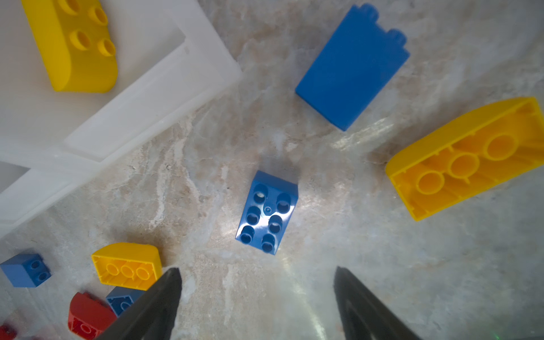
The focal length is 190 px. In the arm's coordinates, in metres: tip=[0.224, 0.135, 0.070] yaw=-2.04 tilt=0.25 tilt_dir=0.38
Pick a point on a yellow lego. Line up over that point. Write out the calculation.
Yellow lego: pixel (486, 146)
Where the gripper would land: (273, 232)
Error right in the picture: about 0.105 m
Error up in the picture: about 0.060 m
Picture right, in the arm's axes = (cos(yaw), sin(yaw)) = (cos(-2.04), sin(-2.04)) = (-0.452, -0.892)
Picture up, in the arm's axes = (-sin(yaw), cos(yaw)) = (0.892, -0.452)
Move = error right * picture right + error up * picture up = 0.105 * (-0.452, -0.892) + 0.060 * (0.892, -0.452) = (0.006, -0.121) m
New position = tip + move = (0.224, 0.135) + (0.006, -0.121) = (0.230, 0.014) m
Distance to move = sqrt(0.006^2 + (-0.121)^2) = 0.121 m
Already lined up (within 0.02 m)? 0.121 >= 0.02, so no
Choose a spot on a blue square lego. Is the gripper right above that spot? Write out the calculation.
Blue square lego: pixel (272, 197)
Where the gripper would land: (273, 232)
Error right in the picture: about -0.002 m
Error up in the picture: about 0.024 m
Picture right, in the arm's axes = (cos(yaw), sin(yaw)) = (cos(-2.04), sin(-2.04)) = (-0.452, -0.892)
Picture up, in the arm's axes = (-sin(yaw), cos(yaw)) = (0.892, -0.452)
Move = error right * picture right + error up * picture up = -0.002 * (-0.452, -0.892) + 0.024 * (0.892, -0.452) = (0.022, -0.009) m
New position = tip + move = (0.224, 0.135) + (0.022, -0.009) = (0.246, 0.126) m
Distance to move = sqrt(0.022^2 + (-0.009)^2) = 0.024 m
Lined up (within 0.02 m)? 0.024 >= 0.02, so no
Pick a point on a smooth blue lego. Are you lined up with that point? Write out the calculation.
Smooth blue lego: pixel (363, 54)
Where the gripper would land: (273, 232)
Error right in the picture: about 0.039 m
Error up in the picture: about 0.098 m
Picture right, in the arm's axes = (cos(yaw), sin(yaw)) = (cos(-2.04), sin(-2.04)) = (-0.452, -0.892)
Picture up, in the arm's axes = (-sin(yaw), cos(yaw)) = (0.892, -0.452)
Move = error right * picture right + error up * picture up = 0.039 * (-0.452, -0.892) + 0.098 * (0.892, -0.452) = (0.070, -0.079) m
New position = tip + move = (0.224, 0.135) + (0.070, -0.079) = (0.294, 0.056) m
Distance to move = sqrt(0.070^2 + (-0.079)^2) = 0.106 m
Lined up (within 0.02 m)? 0.106 >= 0.02, so no
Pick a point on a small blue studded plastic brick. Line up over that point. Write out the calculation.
Small blue studded plastic brick: pixel (121, 298)
Where the gripper would land: (273, 232)
Error right in the picture: about -0.152 m
Error up in the picture: about -0.095 m
Picture right, in the arm's axes = (cos(yaw), sin(yaw)) = (cos(-2.04), sin(-2.04)) = (-0.452, -0.892)
Picture up, in the arm's axes = (-sin(yaw), cos(yaw)) = (0.892, -0.452)
Move = error right * picture right + error up * picture up = -0.152 * (-0.452, -0.892) + (-0.095) * (0.892, -0.452) = (-0.016, 0.179) m
New position = tip + move = (0.224, 0.135) + (-0.016, 0.179) = (0.208, 0.314) m
Distance to move = sqrt((-0.016)^2 + 0.179^2) = 0.180 m
Already lined up (within 0.02 m)? 0.180 >= 0.02, so no
